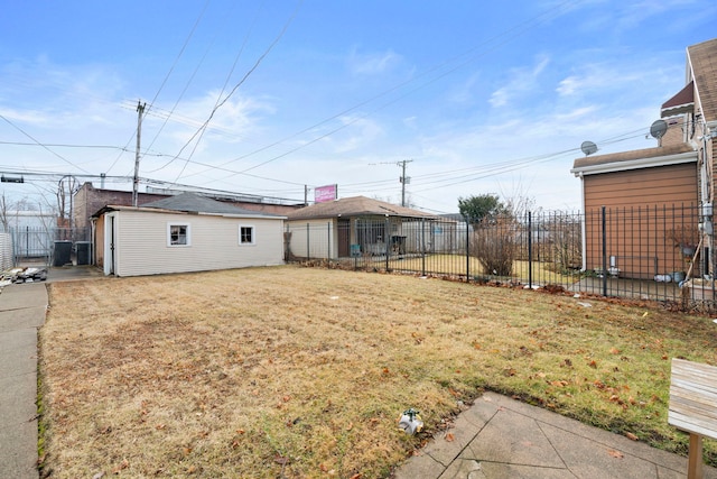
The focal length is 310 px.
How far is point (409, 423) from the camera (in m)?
2.326
